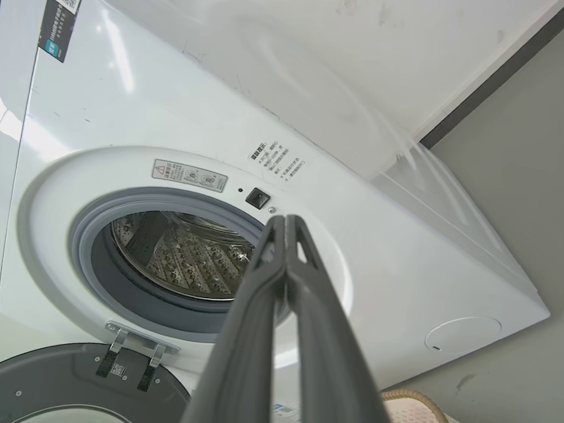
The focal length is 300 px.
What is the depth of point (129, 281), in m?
0.555
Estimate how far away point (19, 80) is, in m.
0.271
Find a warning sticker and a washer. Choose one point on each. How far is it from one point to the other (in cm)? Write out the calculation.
Warning sticker: pixel (173, 171), depth ≈ 33.9 cm
Washer: pixel (157, 130), depth ≈ 28.8 cm
Difference across the image ≈ 3.4 cm
Depth difference = 33.9 - 28.8 = 5.1 cm
Total distance = √(difference across the image² + depth difference²) = √(3.4² + 5.1²) = 6.1 cm
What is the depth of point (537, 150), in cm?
61.2
